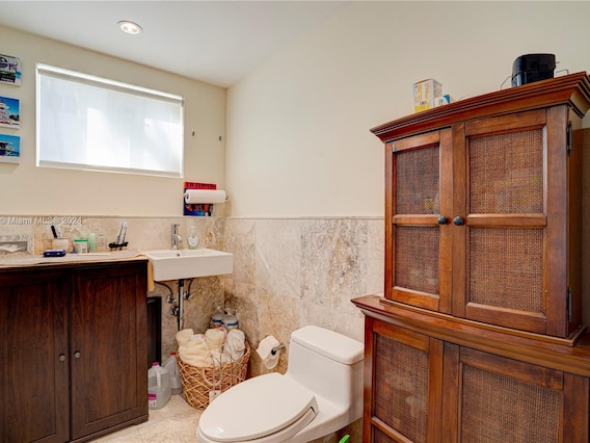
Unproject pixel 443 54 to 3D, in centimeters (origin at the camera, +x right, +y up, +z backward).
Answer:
(67, 76, -145)

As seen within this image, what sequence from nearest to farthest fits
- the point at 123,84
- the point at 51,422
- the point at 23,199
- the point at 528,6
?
the point at 528,6
the point at 51,422
the point at 23,199
the point at 123,84

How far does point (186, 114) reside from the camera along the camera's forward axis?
9.17ft

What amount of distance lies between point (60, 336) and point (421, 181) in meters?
2.11

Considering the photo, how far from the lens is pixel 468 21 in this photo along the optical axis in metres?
1.37

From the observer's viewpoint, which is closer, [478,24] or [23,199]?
[478,24]

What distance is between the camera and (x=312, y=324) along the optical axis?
6.61ft

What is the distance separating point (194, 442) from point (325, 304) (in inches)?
47.2

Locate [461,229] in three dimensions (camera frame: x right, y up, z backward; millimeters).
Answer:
(537, -25, -1039)

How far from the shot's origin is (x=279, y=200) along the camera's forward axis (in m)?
2.37

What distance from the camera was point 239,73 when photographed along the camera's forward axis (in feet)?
8.89

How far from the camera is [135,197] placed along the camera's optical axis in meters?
2.53

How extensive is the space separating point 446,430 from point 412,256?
57 centimetres

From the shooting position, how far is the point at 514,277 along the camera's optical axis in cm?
94

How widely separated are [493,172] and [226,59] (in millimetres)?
2197

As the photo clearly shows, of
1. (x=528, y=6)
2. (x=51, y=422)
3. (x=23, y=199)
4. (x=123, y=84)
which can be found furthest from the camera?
(x=123, y=84)

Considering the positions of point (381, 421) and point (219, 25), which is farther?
point (219, 25)

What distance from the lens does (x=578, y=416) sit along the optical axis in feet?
2.63

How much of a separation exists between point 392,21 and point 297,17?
0.63 metres

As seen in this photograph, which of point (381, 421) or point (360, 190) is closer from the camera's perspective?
point (381, 421)

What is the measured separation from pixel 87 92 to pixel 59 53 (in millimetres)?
289

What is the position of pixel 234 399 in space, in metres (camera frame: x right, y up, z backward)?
(-0.30, -0.87, -1.52)

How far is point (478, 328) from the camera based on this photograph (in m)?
0.98
